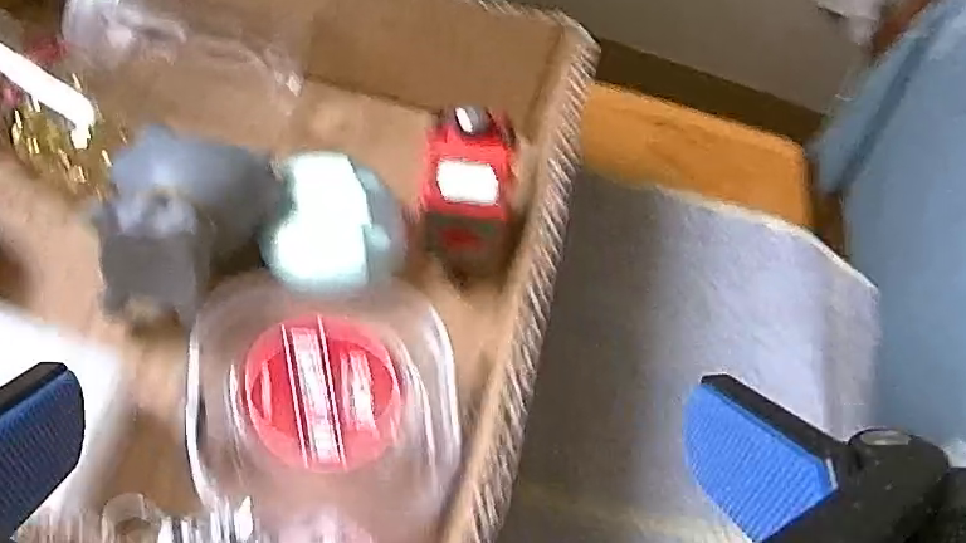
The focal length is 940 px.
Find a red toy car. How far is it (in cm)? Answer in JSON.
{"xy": [472, 146], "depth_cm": 30.4}
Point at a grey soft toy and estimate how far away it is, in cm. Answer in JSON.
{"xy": [185, 202], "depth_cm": 27.6}
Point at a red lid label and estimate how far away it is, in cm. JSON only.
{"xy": [318, 385], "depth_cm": 24.7}
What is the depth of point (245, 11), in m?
0.373
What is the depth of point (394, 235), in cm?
31.5
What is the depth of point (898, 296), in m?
0.783
